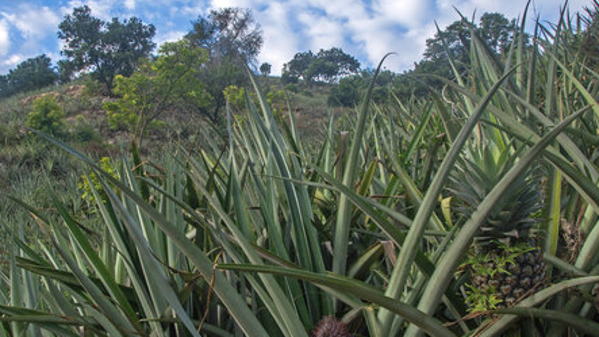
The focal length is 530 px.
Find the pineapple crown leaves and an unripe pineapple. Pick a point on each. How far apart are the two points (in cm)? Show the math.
Pineapple crown leaves: at (484, 180), depth ≈ 89.4 cm
Unripe pineapple: at (502, 228), depth ≈ 89.2 cm
Gap across the image ≈ 8.6 cm
Depth gap = 89.4 − 89.2 = 0.2 cm
Straight-line distance = √(gap across the image² + depth gap²) = √(8.6² + 0.2²) = 8.6 cm
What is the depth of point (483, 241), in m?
0.90
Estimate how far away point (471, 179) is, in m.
0.90
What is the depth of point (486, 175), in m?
0.90
